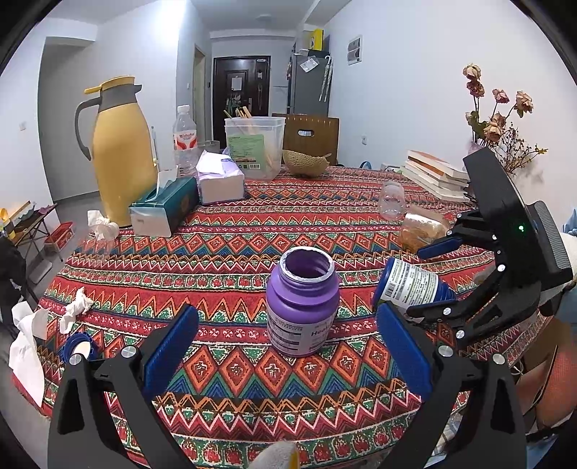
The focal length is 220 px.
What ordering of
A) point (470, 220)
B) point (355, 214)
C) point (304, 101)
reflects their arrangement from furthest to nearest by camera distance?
1. point (304, 101)
2. point (355, 214)
3. point (470, 220)

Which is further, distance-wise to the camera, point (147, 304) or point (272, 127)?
point (272, 127)

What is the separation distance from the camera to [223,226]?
39.2cm

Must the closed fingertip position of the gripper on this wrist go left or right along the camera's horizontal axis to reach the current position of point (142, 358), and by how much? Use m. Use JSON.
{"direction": "left", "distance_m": 0.055}

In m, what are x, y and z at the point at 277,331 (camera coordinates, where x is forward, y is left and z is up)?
(0.180, 0.008, -0.076)

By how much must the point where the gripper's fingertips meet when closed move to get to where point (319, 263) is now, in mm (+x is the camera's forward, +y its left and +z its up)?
(51, -27, 17)

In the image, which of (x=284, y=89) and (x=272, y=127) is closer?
(x=272, y=127)

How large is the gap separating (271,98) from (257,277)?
4797 millimetres

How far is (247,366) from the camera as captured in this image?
187 millimetres

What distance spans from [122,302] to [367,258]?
0.366 meters

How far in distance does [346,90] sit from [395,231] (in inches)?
96.01

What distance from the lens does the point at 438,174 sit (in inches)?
24.51

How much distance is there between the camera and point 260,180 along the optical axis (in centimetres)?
60.0

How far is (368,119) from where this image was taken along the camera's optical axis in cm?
174.3

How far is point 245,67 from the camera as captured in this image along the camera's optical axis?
11.398 feet

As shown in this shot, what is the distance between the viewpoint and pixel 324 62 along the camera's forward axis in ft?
7.522

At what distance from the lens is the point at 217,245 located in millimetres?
344

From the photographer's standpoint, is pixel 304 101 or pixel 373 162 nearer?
pixel 373 162

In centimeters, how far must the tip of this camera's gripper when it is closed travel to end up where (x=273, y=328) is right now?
6.7

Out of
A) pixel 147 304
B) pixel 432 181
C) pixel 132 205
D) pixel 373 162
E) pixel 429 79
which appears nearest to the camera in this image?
pixel 147 304

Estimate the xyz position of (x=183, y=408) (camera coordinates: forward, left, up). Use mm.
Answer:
(141, 92, -147)

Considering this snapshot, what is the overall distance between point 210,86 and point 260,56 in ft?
4.013

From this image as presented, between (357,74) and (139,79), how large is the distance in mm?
2495

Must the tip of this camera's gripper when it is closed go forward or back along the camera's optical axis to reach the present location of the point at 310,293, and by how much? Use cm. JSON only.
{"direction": "forward", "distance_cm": 2.6}

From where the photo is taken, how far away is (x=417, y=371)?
2.56 inches

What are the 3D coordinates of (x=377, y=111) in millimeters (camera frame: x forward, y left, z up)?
(1568, -793, 1138)

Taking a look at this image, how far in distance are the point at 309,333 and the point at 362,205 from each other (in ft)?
1.326
